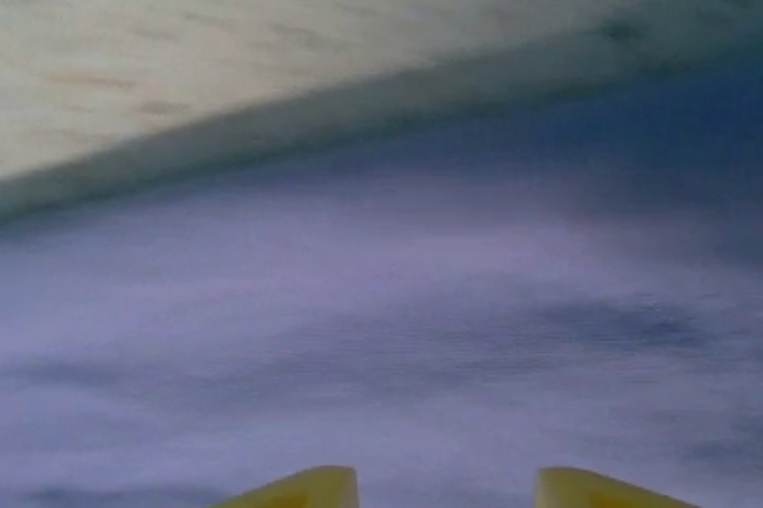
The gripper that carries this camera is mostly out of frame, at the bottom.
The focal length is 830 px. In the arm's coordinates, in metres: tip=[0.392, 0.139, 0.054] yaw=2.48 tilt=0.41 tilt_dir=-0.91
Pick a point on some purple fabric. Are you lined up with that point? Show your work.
Purple fabric: at (453, 341)
Going straight down, the gripper lands at: (545, 342)
Error right in the picture ≈ -0.015 m
Error up in the picture ≈ -0.003 m
Picture right, in the arm's axes = (cos(yaw), sin(yaw)) = (cos(2.48), sin(2.48)) = (-0.789, 0.614)
Picture up, in the arm's axes = (-sin(yaw), cos(yaw)) = (-0.614, -0.789)
Move = error right · picture right + error up · picture up = -0.015 · (-0.789, 0.614) + (-0.003) · (-0.614, -0.789) = (0.014, -0.007) m
Goal = tip + move = (0.392, 0.139) + (0.014, -0.007) = (0.406, 0.132) m
Distance to move = √(0.014² + (-0.007)²) = 0.016 m
Lined up (within 0.02 m)? 0.016 < 0.02, so yes
